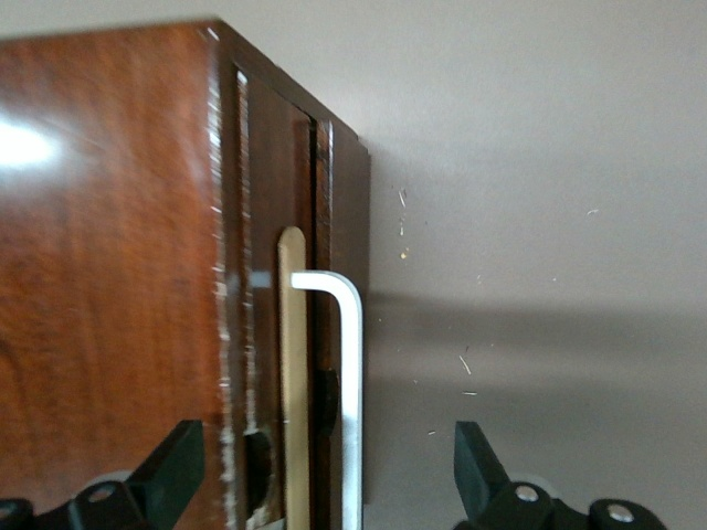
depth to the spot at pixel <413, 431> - 13.9 in
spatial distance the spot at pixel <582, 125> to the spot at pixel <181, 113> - 10.7 in
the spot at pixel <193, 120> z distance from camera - 5.6 in
